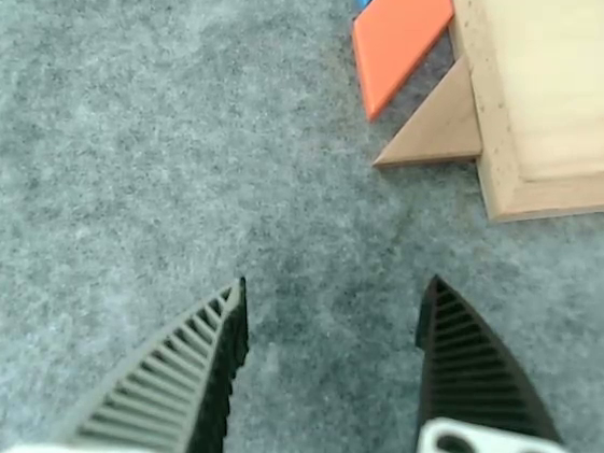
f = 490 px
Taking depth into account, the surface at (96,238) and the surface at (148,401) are 6.7 centimeters apart.
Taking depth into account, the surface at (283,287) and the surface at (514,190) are 7.0 centimeters apart.
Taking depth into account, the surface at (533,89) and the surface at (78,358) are 14.9 centimeters apart.
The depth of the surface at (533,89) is 14.6 centimeters.
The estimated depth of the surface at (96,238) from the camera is 13.7 centimeters.
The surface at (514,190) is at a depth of 14.0 centimeters.
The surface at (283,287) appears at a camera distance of 13.6 centimeters.
